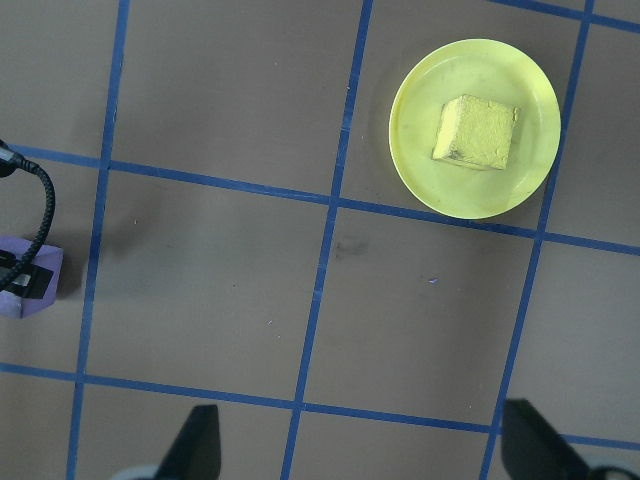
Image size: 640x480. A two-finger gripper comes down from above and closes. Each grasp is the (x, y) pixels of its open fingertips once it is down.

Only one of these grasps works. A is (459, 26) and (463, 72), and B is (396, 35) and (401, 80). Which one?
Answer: A

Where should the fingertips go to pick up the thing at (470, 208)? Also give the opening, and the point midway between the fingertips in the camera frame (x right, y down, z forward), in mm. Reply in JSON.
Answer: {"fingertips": [[377, 145], [411, 146]], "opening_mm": 37, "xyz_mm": [76, -101, 498]}

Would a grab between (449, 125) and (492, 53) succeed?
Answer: No

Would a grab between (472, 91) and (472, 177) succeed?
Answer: Yes

